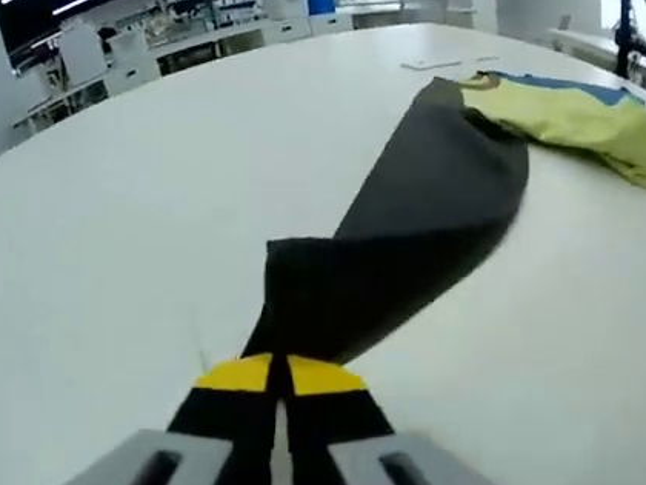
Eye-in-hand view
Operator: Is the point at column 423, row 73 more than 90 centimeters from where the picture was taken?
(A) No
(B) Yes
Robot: A
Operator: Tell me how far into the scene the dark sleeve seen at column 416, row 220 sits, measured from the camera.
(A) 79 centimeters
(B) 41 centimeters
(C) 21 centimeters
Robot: C
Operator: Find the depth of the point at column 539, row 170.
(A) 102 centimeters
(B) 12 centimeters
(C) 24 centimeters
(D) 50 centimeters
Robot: C
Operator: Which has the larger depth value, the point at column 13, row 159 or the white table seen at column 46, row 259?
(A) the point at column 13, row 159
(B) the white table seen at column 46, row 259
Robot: A
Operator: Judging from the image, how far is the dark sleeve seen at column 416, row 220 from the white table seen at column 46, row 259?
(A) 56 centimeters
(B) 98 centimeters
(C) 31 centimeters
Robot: C
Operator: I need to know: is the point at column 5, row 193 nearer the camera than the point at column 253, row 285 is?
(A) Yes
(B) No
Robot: B
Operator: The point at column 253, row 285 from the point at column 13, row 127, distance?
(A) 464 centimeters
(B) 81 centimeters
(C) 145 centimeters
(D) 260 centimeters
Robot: D
